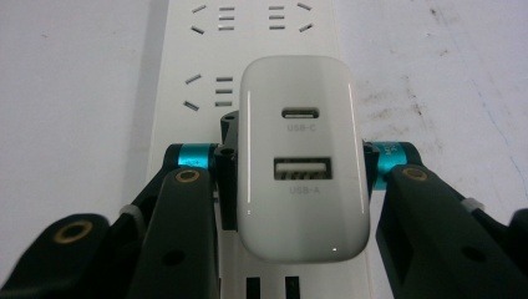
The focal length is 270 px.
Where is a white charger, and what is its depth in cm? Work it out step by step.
Pixel: (303, 208)
Opposite edges: (303, 56), (303, 262)
Span in pixels = 262 − 56 = 206 px
Real span ≈ 5.6 cm
Depth = focal length × real span ÷ span in pixels = 270 × 5.6 ÷ 206 = 7.3 cm
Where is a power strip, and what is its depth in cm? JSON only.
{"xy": [222, 34], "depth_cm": 13.3}
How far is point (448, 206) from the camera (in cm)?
6.3
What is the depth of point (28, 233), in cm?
13.0
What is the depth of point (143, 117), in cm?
15.1
